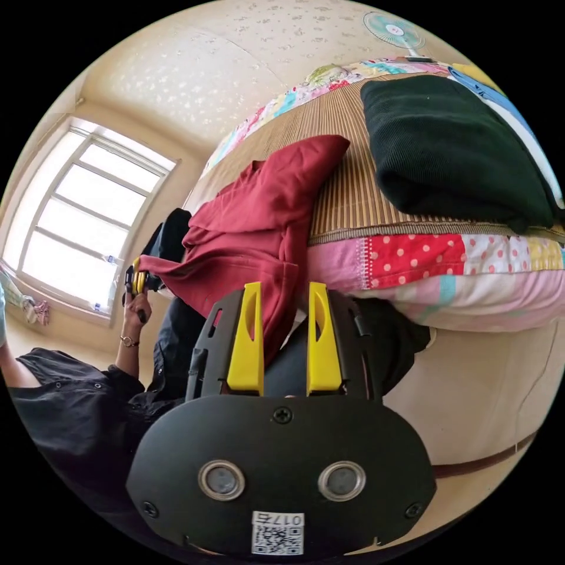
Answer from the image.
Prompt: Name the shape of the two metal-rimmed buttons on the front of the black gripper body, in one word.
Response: Round

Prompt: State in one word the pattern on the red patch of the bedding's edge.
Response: Polka-dot

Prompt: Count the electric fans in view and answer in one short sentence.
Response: There is one electric fan.

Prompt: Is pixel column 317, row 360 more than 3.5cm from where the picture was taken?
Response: yes

